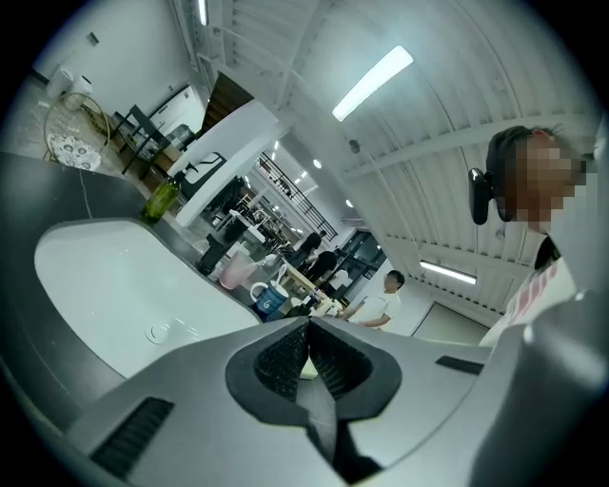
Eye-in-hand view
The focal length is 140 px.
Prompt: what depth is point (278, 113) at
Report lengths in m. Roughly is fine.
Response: 2.03 metres

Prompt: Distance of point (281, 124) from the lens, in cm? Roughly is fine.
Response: 208 centimetres

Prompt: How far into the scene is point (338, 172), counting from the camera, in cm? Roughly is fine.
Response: 257 centimetres

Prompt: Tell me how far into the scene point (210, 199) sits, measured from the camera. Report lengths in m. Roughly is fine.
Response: 2.08 metres

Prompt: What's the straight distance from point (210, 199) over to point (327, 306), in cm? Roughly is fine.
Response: 239 centimetres

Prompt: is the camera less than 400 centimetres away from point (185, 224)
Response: yes

